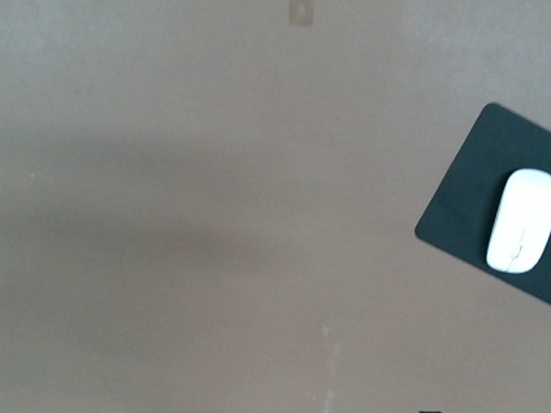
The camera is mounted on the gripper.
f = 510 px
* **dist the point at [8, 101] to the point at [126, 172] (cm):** 14.7
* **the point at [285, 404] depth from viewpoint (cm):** 61.4
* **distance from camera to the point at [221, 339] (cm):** 60.4
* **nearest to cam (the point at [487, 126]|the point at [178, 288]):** point at [487, 126]
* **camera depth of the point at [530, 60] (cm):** 49.7
